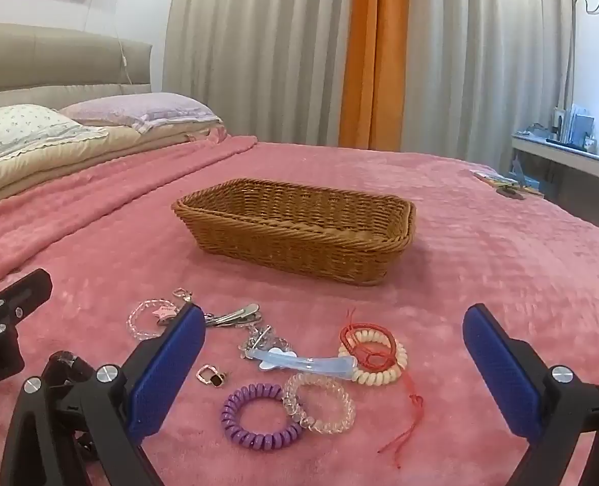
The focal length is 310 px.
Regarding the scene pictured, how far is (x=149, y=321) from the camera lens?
25.6cm

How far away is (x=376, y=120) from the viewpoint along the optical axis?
1923mm

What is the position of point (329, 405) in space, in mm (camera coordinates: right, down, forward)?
(17, 107, 187)

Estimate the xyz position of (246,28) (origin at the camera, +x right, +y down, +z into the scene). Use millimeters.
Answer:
(-412, -1469, 1782)

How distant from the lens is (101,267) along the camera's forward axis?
0.33 m

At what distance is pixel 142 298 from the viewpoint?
28.8 cm

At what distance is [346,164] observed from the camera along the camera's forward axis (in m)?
1.02

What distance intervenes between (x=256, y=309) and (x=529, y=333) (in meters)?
0.26

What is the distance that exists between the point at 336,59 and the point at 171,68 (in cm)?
126.6

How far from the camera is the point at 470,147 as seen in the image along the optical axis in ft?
6.13

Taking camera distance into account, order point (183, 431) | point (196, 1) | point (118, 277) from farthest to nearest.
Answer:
point (196, 1)
point (118, 277)
point (183, 431)

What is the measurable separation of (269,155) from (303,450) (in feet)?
3.54

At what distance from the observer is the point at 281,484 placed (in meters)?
0.13

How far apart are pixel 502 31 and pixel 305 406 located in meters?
2.48

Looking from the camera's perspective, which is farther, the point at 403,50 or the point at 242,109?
the point at 242,109

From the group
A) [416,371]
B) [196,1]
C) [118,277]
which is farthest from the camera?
[196,1]

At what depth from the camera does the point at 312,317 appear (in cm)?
27.6

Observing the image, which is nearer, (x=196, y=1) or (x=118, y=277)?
(x=118, y=277)

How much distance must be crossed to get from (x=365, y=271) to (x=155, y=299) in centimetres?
21.4

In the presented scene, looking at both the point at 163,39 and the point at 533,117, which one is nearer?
the point at 533,117

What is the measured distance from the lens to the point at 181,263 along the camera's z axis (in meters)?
0.36

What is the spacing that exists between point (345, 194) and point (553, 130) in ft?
7.38

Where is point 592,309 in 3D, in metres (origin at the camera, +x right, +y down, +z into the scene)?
(0.346, 0.090, 0.247)
